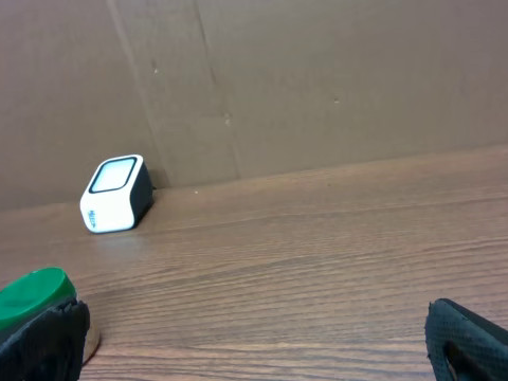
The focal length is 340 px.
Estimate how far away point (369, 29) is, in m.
0.52
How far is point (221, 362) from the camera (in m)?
0.30
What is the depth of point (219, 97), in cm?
59.8
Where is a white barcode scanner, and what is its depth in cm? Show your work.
Position in the image: (116, 200)
Endpoints: (81, 200), (153, 188)
Size in pixels = √((153 − 81)² + (200 − 188)²) = 73 px
Actual size ≈ 12.0 cm
Distance = focal length × actual size ÷ size in pixels = 340 × 12.0 ÷ 73 = 55.9 cm
